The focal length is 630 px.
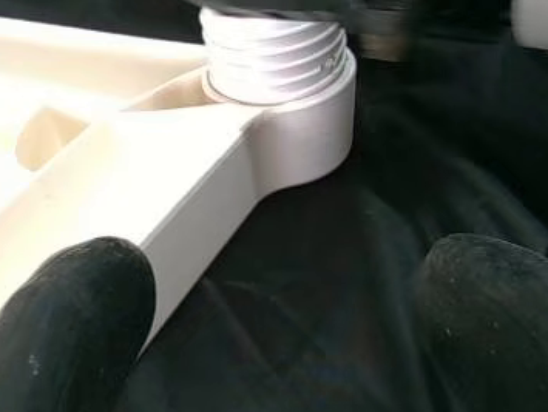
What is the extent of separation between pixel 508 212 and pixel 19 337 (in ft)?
0.636

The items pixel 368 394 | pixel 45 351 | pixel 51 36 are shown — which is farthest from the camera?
pixel 51 36

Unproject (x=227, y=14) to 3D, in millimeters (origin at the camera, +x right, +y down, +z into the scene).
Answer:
(-15, -59, 195)

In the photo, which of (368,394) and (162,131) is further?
(162,131)

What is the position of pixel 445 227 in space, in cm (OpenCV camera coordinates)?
(5.8, 0.8, 22.1)

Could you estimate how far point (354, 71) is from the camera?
225 mm

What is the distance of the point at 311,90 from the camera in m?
0.213

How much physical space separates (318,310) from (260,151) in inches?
2.34

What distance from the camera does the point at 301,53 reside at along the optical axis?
0.203 meters

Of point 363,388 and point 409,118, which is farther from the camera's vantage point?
point 409,118

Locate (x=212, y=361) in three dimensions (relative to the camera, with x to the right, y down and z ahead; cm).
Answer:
(-1.9, 4.8, 19.0)

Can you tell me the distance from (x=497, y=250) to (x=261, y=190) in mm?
150

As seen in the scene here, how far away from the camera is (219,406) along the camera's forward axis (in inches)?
7.01

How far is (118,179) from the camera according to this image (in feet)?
0.639

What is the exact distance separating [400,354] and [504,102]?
0.441ft

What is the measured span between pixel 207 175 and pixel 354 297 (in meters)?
0.061

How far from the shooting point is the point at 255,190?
0.229m

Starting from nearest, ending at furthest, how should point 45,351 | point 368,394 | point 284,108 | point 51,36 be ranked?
point 45,351
point 368,394
point 284,108
point 51,36

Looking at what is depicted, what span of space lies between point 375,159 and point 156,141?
3.50 inches

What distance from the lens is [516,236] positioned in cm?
21.7

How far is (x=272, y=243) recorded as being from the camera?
0.224 meters

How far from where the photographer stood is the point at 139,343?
0.092 metres

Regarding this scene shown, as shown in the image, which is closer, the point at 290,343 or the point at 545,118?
the point at 290,343
